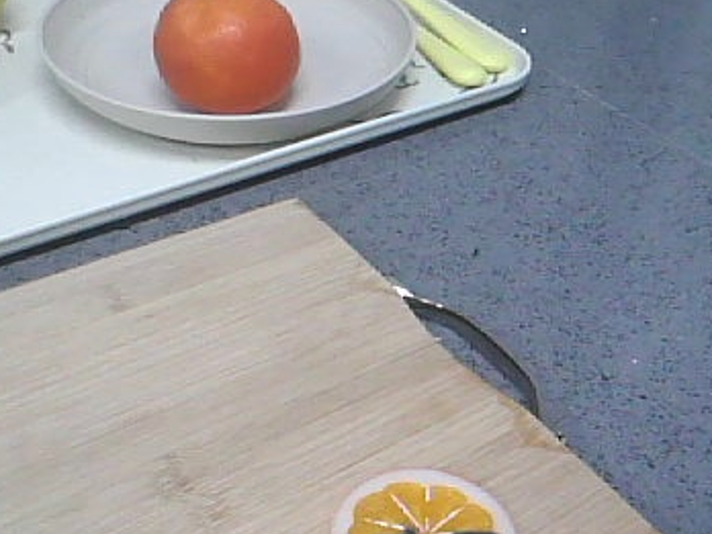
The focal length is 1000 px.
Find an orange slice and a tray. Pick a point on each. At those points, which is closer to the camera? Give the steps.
Orange slice: pixel (434, 504), depth ≈ 32.0 cm
Tray: pixel (19, 168), depth ≈ 47.6 cm
Depths: 32.0 < 47.6
Closer: orange slice
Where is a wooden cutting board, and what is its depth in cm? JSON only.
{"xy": [60, 490], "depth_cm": 32.3}
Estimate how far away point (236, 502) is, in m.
0.32
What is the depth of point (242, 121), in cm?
47.3
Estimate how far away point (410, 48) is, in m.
0.53
